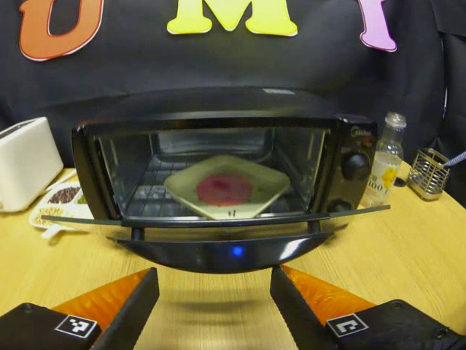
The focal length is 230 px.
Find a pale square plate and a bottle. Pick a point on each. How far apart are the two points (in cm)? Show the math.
Pale square plate: at (191, 186), depth: about 30.6 cm
Bottle: at (386, 158), depth: about 28.7 cm
Gap in the image plane: about 29.6 cm
Depth gap = 30.6 - 28.7 = 1.9 cm
Distance = sqrt(gap in the image plane^2 + depth gap^2) = sqrt(29.6^2 + 1.9^2) = 29.7 cm
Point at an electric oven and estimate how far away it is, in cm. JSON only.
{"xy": [219, 169], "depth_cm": 34.1}
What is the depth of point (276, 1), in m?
0.411
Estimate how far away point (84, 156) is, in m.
0.203
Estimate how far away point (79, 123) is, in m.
0.196
